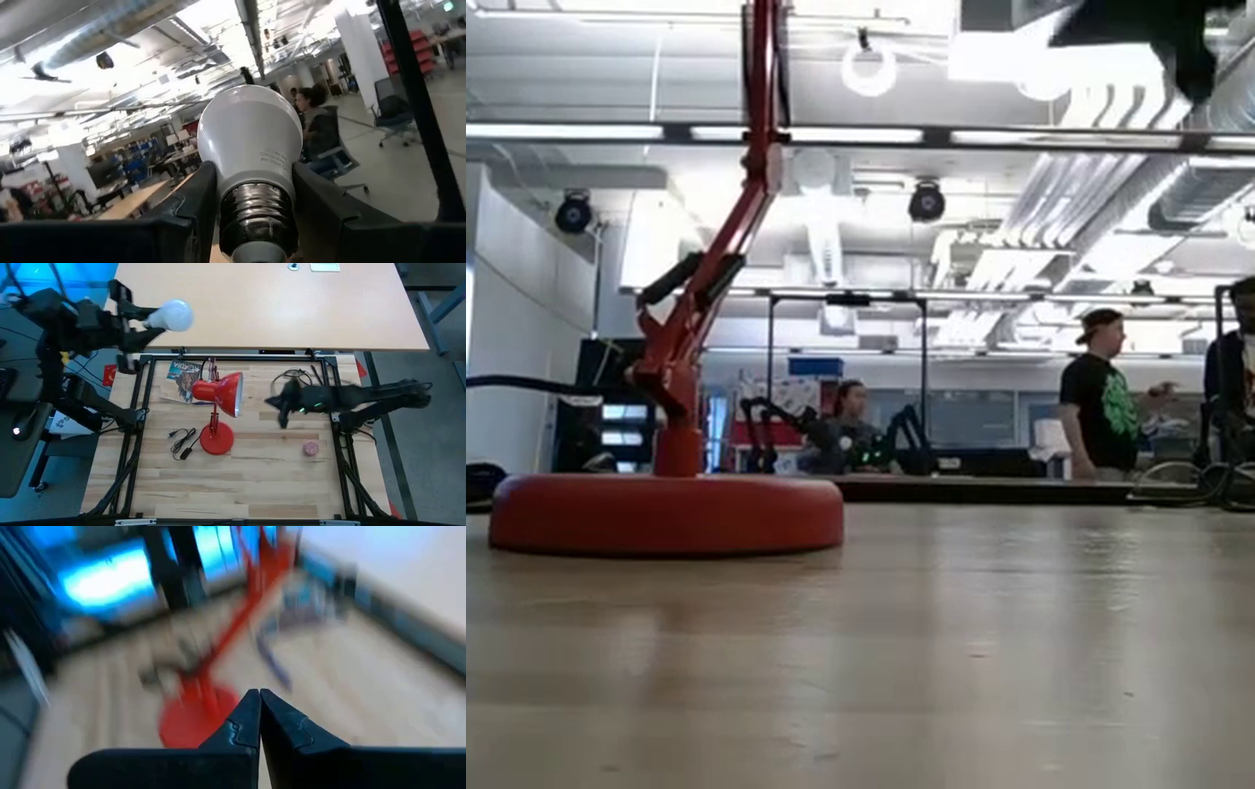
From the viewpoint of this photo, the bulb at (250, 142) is 0.10 metres away.
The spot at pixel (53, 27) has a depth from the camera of 2.45 metres.
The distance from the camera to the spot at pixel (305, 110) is 2.64 metres.
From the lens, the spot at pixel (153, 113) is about 5.54 metres away.
